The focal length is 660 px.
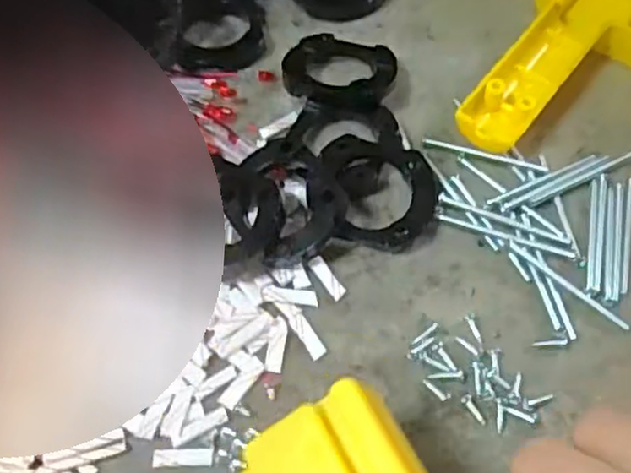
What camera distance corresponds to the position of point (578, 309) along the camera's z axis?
0.28m

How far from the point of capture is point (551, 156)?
0.32 m

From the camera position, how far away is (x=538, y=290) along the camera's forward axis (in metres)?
0.28

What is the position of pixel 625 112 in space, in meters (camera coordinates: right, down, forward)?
(0.162, -0.065, 0.338)

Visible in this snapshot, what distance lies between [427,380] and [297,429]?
80mm

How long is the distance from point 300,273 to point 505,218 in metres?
0.10

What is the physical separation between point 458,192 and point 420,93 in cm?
6.9

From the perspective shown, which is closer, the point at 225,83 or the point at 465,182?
the point at 465,182

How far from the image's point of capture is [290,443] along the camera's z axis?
206 millimetres

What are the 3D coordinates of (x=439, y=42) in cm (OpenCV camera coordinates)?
(7.0, -10.9, 37.0)

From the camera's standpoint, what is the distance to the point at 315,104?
34.0cm

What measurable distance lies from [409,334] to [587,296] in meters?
0.08

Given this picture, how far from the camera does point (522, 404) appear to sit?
10.25 inches

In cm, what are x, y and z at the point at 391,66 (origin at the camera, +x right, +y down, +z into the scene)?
(3.9, -8.8, 34.2)

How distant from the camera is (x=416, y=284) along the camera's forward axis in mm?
293

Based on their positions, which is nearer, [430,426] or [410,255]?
[430,426]

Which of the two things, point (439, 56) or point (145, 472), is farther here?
point (439, 56)

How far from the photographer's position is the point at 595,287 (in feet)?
0.93

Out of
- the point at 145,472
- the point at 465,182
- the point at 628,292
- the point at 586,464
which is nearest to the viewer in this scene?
the point at 586,464

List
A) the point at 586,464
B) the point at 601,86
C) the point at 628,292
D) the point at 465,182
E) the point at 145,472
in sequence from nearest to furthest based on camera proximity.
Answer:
the point at 586,464 < the point at 145,472 < the point at 628,292 < the point at 465,182 < the point at 601,86

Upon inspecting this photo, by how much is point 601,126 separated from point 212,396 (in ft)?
0.76

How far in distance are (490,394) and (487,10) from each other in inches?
9.20

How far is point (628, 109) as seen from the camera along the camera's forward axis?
0.34 metres
